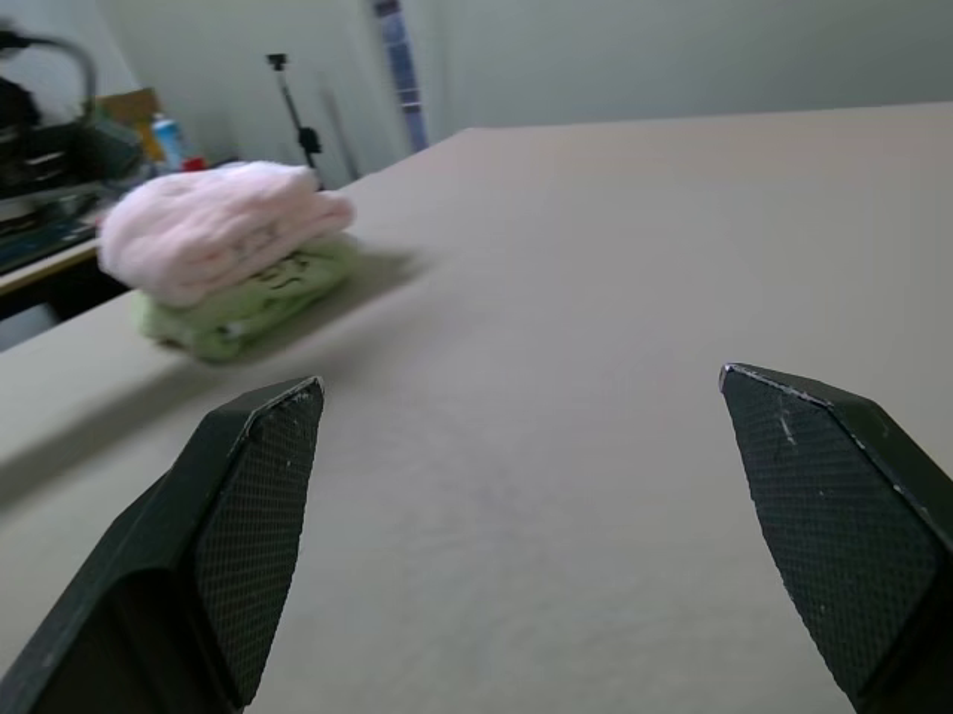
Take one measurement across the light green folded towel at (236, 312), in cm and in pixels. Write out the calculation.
Real size: about 16.9 cm
Endpoints: (152, 339), (347, 277)
Size in the image = sqrt((347 - 152)^2 + (339 - 277)^2) = 205 px
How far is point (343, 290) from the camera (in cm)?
48.3
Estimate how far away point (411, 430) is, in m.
0.29
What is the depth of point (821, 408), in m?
0.07
